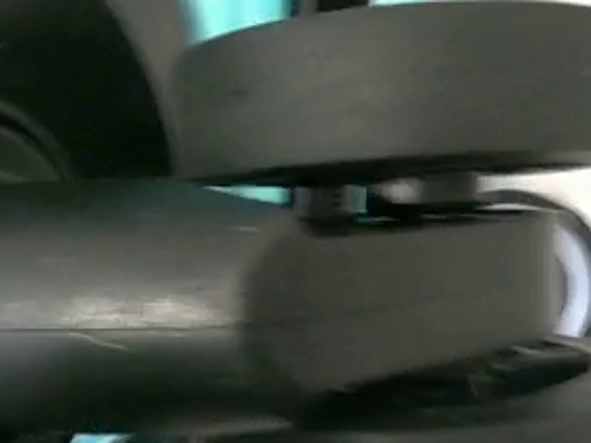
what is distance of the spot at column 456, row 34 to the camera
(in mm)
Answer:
That's 71 millimetres.
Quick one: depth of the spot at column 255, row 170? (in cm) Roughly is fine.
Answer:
Its depth is about 8 centimetres.
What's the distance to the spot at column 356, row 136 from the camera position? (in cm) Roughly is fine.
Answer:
The depth is 7 centimetres.
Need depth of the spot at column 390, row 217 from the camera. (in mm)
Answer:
Looks like 85 millimetres.
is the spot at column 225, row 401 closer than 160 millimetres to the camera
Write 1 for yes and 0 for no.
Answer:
1
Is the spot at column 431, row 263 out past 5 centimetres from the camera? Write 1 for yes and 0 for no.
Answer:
1
